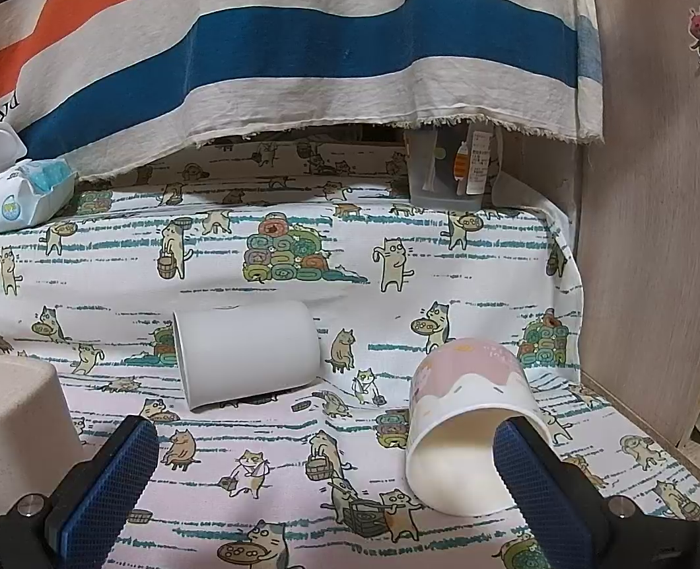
Of the spot at pixel (669, 371) and the spot at pixel (65, 264), which sits deeper in the scene?
Answer:
I'd go with the spot at pixel (65, 264).
Now find how far the spot at pixel (38, 250) is from the spot at pixel (204, 12).
Answer:
Approximately 27.2 cm.
Find the depth of the spot at pixel (204, 12).
Answer:
It's about 26.2 cm away.
Distance from the spot at pixel (574, 379) to the spot at pixel (159, 222)?
Answer:
44.3 cm
What distance separates the spot at pixel (193, 341) from the spot at pixel (65, 264)?
Answer:
Around 17.5 cm.
